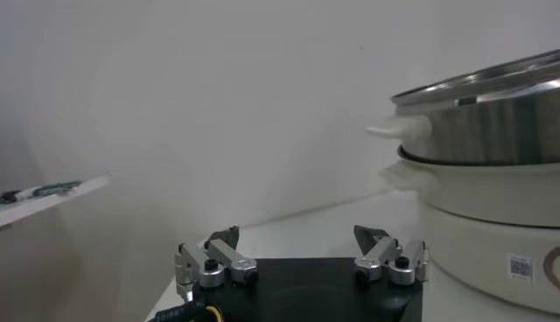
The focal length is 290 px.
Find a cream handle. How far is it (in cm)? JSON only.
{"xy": [403, 128], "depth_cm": 29.5}
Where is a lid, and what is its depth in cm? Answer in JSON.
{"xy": [535, 69], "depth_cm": 20.7}
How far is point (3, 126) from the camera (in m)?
0.64
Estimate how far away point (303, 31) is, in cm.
59.3
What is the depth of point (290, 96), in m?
0.62
